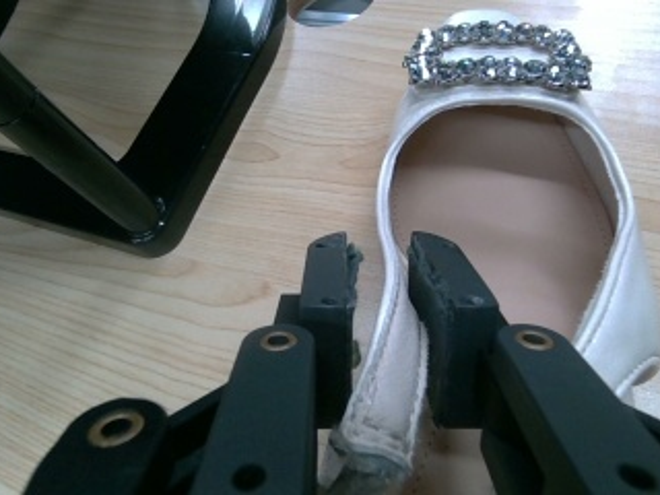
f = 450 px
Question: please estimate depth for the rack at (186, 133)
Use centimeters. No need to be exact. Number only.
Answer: 20

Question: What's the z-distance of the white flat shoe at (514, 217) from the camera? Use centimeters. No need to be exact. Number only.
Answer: 16

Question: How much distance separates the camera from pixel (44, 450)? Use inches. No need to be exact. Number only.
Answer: 6

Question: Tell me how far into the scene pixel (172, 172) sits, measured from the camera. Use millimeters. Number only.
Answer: 189

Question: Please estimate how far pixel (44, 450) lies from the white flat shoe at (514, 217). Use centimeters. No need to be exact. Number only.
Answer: 19

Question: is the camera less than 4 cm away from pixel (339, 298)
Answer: Nope.

